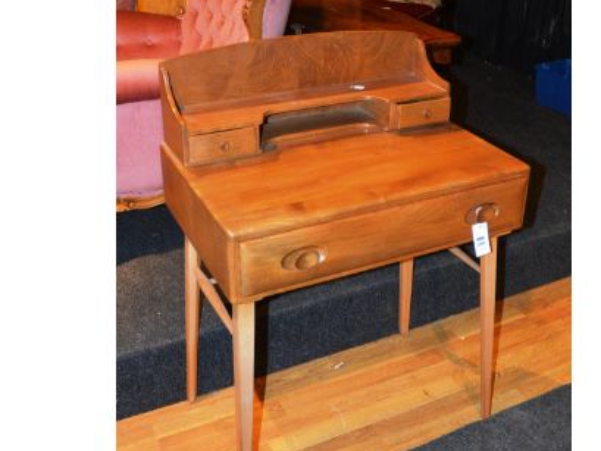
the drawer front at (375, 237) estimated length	0.62 m
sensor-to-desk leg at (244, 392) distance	2.59 m
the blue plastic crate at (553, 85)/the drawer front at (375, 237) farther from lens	the blue plastic crate
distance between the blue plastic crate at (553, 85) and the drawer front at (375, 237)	2.59 m
